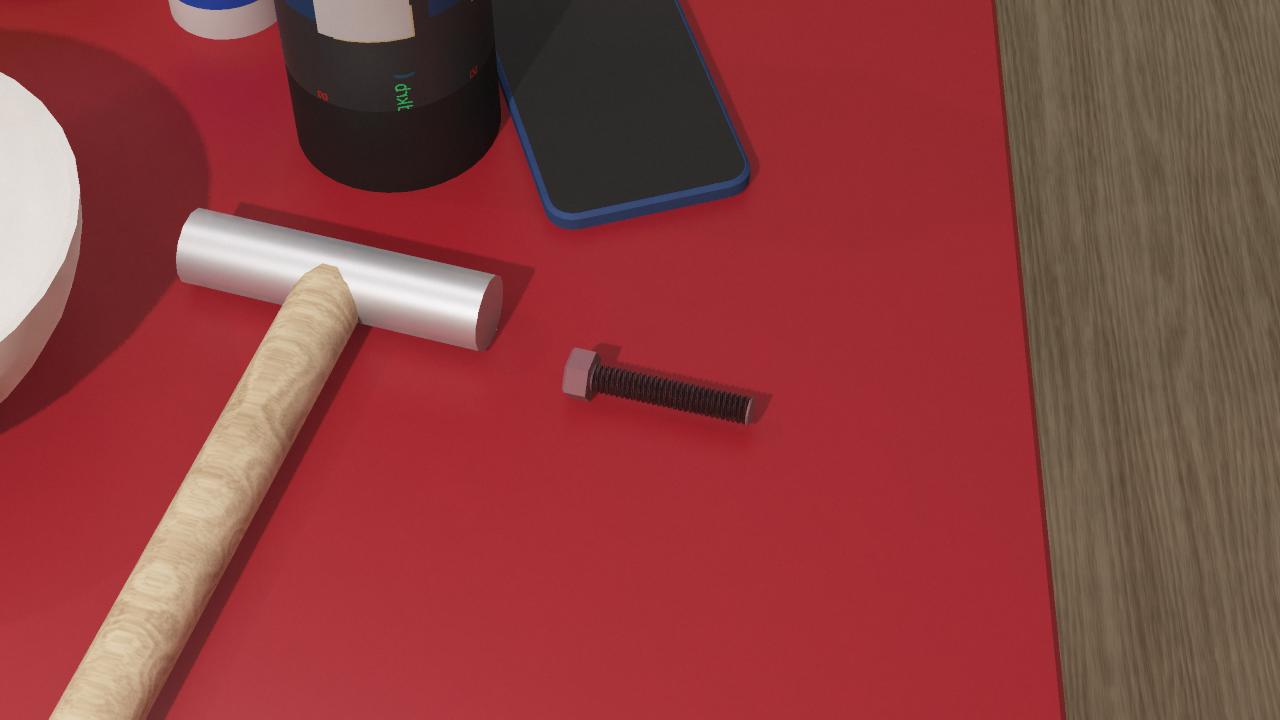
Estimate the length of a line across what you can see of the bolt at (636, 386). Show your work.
Real span ≈ 6.4 cm
Edges: (564, 370), (752, 412)
Apparent span = sqrt((752 - 564)^2 + (412 - 370)^2) = 193 px
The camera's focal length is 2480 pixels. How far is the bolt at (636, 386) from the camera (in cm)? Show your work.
Depth = focal length * real span / apparent span = 2480 * 6.4 / 193 = 82.2 cm
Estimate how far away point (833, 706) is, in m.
0.750
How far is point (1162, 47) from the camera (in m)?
2.314
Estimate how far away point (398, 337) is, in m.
0.853
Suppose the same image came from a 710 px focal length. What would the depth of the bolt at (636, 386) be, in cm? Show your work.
Depth = focal length * real span / apparent span = 710 * 6.4 / 193 = 23.5 cm
